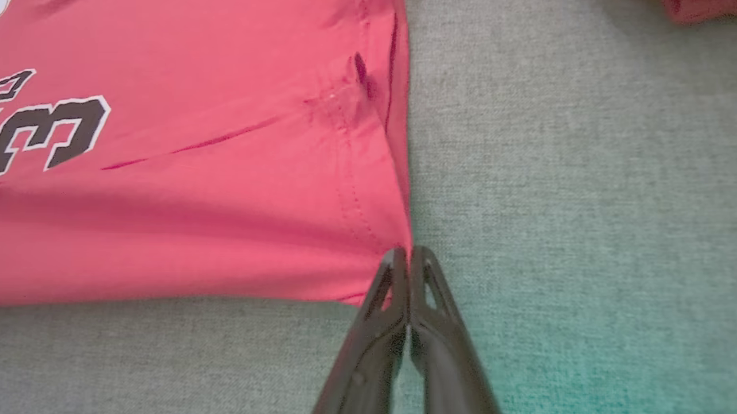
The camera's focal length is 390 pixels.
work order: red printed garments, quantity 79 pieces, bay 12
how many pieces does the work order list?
the work order lists 79 pieces.
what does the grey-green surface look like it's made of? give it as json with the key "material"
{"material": "woven fabric"}
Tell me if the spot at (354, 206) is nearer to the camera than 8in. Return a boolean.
true
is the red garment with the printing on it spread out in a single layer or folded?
folded over in layers
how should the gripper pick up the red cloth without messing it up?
pinch the edge lightly and lift slowly
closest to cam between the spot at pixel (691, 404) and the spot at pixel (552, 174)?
the spot at pixel (691, 404)
